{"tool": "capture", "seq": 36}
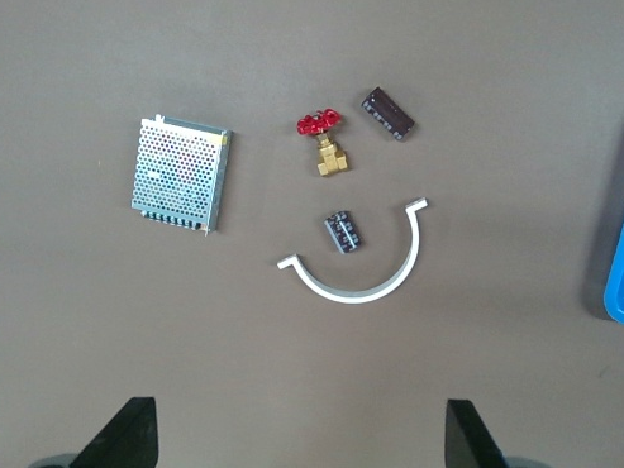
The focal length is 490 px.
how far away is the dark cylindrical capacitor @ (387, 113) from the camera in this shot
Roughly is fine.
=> 56 centimetres
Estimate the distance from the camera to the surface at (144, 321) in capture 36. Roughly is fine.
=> 68 centimetres
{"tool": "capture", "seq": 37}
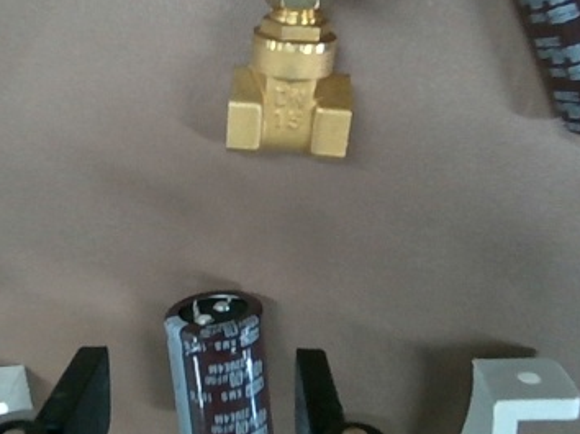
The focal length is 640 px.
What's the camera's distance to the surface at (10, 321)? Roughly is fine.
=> 21 centimetres
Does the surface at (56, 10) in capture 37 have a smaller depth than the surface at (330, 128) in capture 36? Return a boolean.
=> True
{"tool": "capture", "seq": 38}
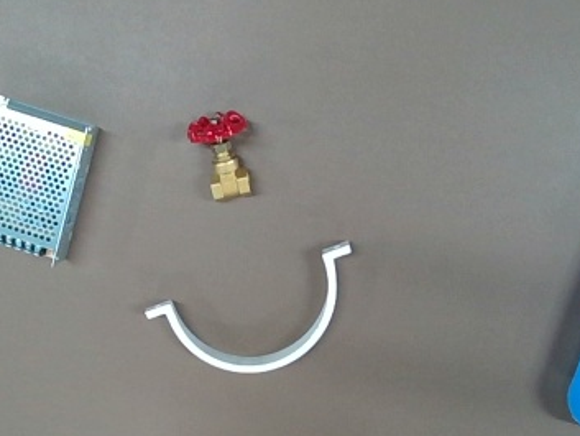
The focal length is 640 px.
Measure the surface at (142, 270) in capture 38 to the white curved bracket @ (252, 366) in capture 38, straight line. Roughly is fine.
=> 14 centimetres
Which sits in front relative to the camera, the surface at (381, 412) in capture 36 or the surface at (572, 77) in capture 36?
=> The surface at (572, 77) in capture 36
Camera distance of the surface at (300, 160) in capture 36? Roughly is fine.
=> 61 centimetres
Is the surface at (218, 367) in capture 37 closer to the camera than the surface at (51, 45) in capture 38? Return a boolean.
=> True
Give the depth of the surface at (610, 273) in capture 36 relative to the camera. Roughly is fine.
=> 56 centimetres
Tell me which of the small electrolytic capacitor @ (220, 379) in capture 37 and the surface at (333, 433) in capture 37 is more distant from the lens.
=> The small electrolytic capacitor @ (220, 379) in capture 37
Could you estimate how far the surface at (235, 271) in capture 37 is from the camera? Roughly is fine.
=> 21 centimetres
